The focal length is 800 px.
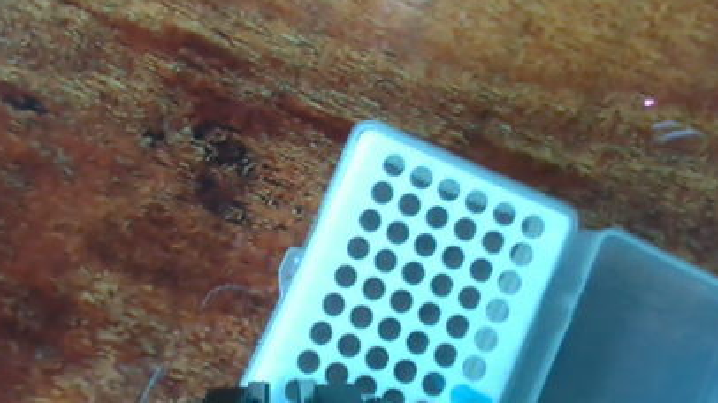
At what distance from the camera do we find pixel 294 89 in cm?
33.6

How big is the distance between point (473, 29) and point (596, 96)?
6.0cm

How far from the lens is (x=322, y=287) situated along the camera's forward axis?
0.278 m

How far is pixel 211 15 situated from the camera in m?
0.334

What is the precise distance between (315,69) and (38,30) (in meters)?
0.118

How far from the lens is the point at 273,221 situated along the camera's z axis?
0.332m

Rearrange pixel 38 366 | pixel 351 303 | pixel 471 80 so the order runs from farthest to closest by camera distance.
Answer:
pixel 471 80, pixel 38 366, pixel 351 303

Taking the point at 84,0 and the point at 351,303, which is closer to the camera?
the point at 351,303

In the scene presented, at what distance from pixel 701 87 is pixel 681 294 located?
3.48 inches

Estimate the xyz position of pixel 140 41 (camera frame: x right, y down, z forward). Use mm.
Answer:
(-92, -68, 330)

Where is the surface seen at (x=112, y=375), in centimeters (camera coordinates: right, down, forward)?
(-10.0, 7.1, 32.2)

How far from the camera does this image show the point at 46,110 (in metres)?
0.324

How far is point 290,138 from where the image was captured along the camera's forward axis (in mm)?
334

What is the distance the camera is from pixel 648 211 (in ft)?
1.145

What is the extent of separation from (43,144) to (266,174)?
0.094 metres

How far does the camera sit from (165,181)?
0.328 metres

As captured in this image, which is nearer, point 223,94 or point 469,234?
point 469,234

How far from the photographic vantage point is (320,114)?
0.336m

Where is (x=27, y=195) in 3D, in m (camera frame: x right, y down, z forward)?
(-0.137, -0.002, 0.321)

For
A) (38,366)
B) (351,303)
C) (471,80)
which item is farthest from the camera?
(471,80)

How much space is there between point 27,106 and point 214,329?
12.1cm

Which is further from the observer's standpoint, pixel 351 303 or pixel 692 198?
pixel 692 198

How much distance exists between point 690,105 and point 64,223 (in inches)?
10.59
